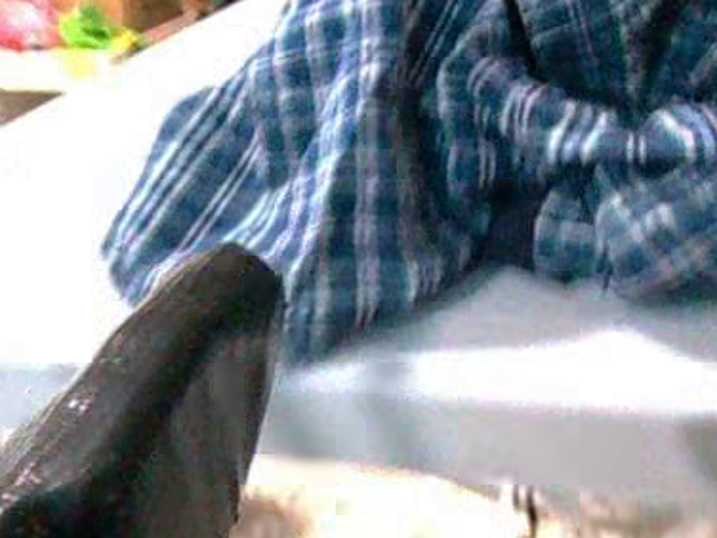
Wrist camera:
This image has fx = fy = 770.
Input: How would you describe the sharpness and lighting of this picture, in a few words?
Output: Blurry and grainy, with overexposed bright areas
Input: how far away is the spot at (x=21, y=216) from the camera in this shot
Output: Estimated at 34.1 centimetres.
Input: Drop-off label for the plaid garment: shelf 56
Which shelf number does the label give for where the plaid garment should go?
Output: The label says it should go on shelf 56.
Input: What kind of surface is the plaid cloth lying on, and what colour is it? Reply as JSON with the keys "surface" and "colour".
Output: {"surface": "table", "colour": "white"}
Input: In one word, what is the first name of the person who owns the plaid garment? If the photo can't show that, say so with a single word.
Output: Unknown
Input: How far is the shirt at (x=613, y=62) from me, looking through this camera?
Output: That's 23.5 centimetres.
